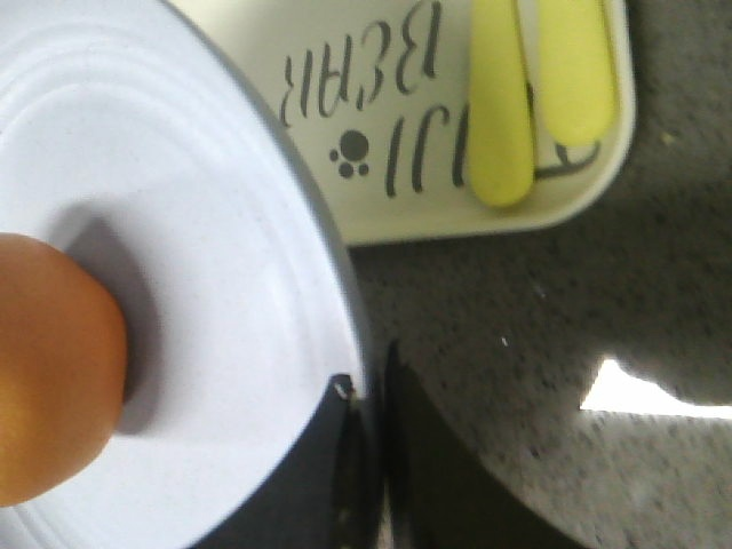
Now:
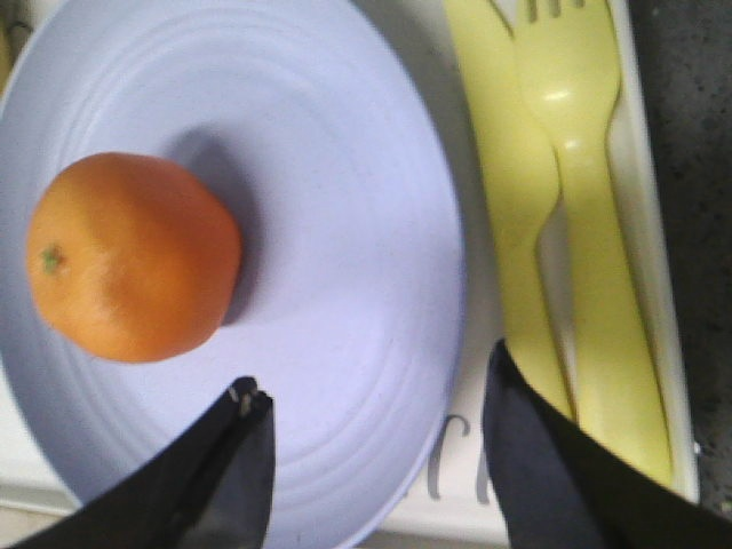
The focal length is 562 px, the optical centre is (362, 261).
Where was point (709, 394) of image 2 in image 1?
[654, 33]
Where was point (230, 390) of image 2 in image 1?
on the gripper
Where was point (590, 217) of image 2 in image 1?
out of view
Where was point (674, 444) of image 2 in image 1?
[615, 67]
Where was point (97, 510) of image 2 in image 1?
on the gripper
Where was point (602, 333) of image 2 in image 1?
out of view
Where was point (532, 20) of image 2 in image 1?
out of view
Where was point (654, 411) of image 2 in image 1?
[601, 43]
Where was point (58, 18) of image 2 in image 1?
out of view
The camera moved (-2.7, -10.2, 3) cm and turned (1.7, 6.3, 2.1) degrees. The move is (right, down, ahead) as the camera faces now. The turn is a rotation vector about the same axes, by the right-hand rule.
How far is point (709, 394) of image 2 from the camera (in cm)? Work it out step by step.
Match in image 1: (654, 33)
Lens distortion: small
Corrected for the turn = (654, 33) rotated by (-1.7, -6.3, -2.1) degrees = (569, 54)
Disparity in y = 54 − 394 = -340 px
Pixels from centre = 54 − 261 = -207 px
Depth = (focal length × move down − pixels from centre × move ahead) ÷ disparity = (562 × (-10.2) − (-207) × 3) ÷ (-340) = (-5732.4 − (-621)) ÷ (-340) = -5111.4 ÷ (-340) = 15.0 cm
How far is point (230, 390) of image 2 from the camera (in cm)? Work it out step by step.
Match in image 1: it moves with the camera, so can't triangulate
Estimated depth ≈ 10.5 cm
